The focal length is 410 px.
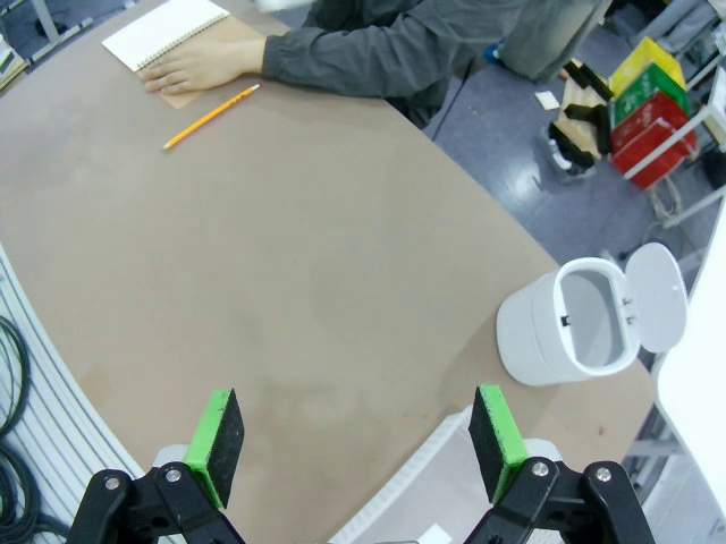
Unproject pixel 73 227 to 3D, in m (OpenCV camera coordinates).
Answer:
(-0.397, -0.078, 0.462)

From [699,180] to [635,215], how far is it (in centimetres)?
93.6

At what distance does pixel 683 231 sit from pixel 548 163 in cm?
102.4

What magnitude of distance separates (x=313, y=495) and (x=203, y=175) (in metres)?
0.430

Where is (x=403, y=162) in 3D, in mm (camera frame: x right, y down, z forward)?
(58, -173, 570)

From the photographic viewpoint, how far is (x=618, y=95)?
1.931 m

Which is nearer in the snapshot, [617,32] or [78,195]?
[78,195]

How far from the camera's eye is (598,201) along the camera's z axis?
177.7 cm

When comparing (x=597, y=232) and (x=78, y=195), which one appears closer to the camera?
(x=78, y=195)

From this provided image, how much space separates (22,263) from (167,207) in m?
0.239

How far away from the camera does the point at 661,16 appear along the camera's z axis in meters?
1.959

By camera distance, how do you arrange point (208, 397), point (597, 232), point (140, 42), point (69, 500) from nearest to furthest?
point (208, 397) < point (69, 500) < point (140, 42) < point (597, 232)

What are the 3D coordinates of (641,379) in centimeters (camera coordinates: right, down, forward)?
(44.6, 15.3, 54.0)

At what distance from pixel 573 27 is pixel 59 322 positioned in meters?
2.118

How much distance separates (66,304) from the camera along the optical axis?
1.423 ft

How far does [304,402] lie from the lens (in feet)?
1.494

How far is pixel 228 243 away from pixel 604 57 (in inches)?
117.99

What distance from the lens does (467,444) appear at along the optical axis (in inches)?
18.57

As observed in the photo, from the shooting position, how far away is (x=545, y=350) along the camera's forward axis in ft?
1.361

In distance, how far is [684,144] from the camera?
147.7 centimetres

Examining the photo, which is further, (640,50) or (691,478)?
(640,50)

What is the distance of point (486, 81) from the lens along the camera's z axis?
6.137 feet

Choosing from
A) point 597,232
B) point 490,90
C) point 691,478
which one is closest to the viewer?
point 691,478
